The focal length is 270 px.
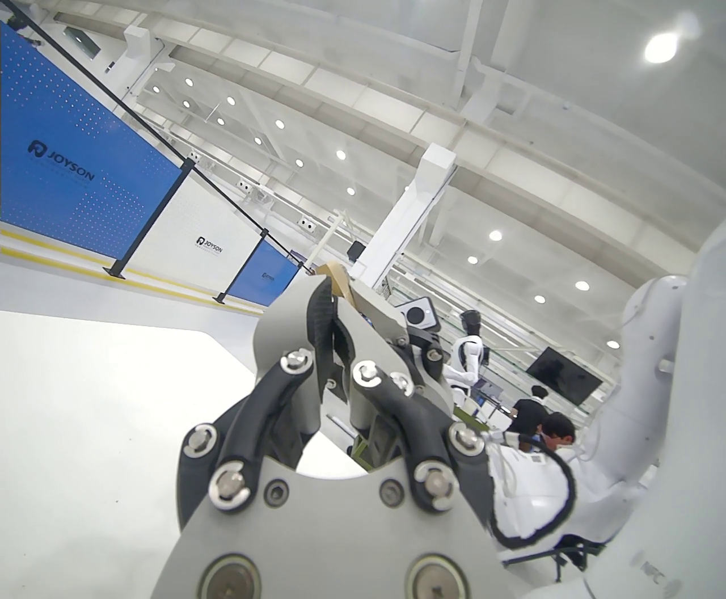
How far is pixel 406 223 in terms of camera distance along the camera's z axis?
4.927 m

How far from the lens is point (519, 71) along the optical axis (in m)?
3.739

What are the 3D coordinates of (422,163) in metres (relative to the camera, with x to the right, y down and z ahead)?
(1.360, -2.402, 4.607)

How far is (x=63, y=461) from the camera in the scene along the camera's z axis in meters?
0.237

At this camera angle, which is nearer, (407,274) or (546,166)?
(546,166)

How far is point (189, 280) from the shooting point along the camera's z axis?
9.768 ft

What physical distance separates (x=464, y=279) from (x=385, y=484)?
732.2 centimetres

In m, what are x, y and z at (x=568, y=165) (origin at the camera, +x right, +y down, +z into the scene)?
(3.868, -2.352, 4.405)

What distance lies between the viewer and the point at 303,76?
5.403m

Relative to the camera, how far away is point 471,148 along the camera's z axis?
473.1 cm

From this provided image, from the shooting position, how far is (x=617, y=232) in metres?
4.243

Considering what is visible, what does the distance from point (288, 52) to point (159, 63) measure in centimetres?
322.0

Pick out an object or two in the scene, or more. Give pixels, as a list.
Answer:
- brass lock (337, 277)

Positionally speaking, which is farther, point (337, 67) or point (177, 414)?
point (337, 67)

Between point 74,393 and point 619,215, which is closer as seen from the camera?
point 74,393

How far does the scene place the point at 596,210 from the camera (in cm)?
433.4

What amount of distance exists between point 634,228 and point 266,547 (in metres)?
6.541

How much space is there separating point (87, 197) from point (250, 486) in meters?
2.537
